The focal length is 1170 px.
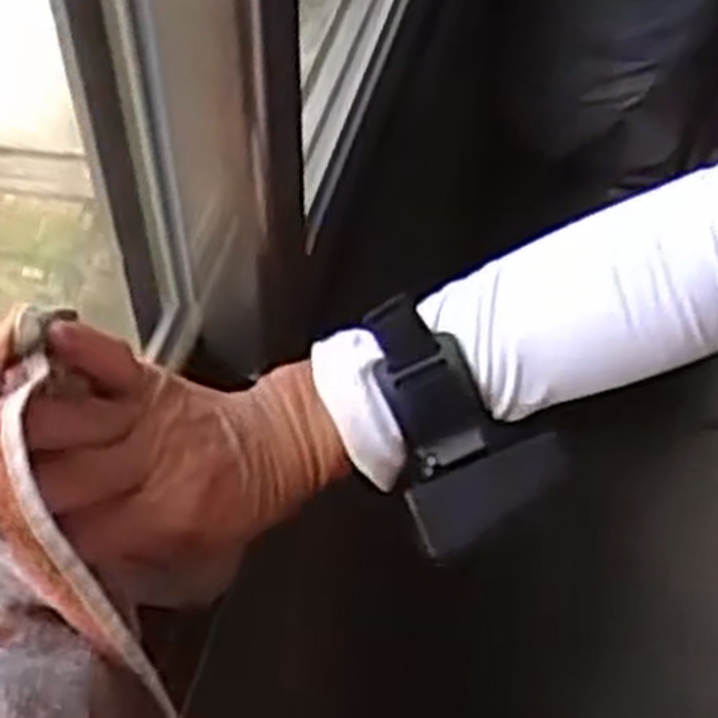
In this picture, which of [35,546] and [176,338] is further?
[176,338]

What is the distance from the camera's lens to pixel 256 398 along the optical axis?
1.597ft

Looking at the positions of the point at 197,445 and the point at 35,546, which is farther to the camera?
the point at 197,445

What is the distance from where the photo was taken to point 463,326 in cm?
47.4

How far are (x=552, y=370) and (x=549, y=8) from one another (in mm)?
772

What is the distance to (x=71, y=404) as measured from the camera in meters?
0.401

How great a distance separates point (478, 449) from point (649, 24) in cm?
79.9

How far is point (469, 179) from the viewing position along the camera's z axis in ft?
4.213

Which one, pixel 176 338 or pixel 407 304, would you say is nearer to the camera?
pixel 407 304

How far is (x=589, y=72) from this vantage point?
121.4cm

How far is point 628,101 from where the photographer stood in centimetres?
124.0

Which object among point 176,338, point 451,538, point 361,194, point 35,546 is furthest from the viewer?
point 361,194

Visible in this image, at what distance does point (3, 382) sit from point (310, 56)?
21.45 inches

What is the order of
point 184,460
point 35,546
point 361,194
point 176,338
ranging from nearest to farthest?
point 35,546, point 184,460, point 176,338, point 361,194

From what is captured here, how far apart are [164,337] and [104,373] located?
14.4 cm

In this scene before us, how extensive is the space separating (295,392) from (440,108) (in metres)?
0.794

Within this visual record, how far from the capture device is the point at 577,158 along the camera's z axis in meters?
1.290

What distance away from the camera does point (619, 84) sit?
1.229 metres

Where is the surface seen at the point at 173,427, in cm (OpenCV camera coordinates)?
(-6.9, 2.6, 43.4)

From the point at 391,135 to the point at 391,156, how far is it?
0.99 inches

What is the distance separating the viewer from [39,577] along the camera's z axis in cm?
37.7

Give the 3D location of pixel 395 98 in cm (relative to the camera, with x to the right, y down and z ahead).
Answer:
(3.6, -26.3, 120.0)

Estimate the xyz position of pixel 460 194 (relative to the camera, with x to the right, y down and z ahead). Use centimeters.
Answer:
(11.0, -17.9, 129.4)
